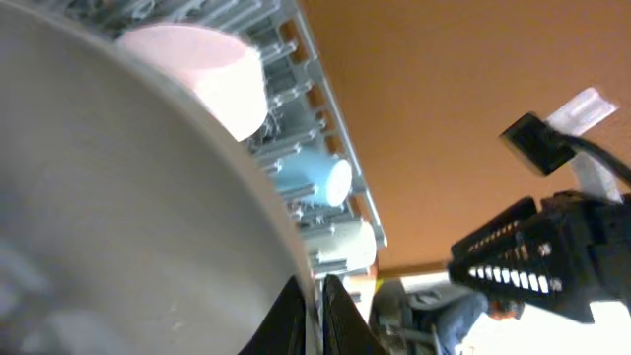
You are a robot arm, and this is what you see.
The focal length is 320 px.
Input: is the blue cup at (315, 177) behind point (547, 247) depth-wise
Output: Yep
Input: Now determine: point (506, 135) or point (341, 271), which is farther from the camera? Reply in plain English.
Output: Of point (506, 135) and point (341, 271), the camera is farther from point (341, 271).
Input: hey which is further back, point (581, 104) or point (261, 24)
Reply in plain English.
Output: As for point (581, 104) and point (261, 24), the farther away is point (261, 24).
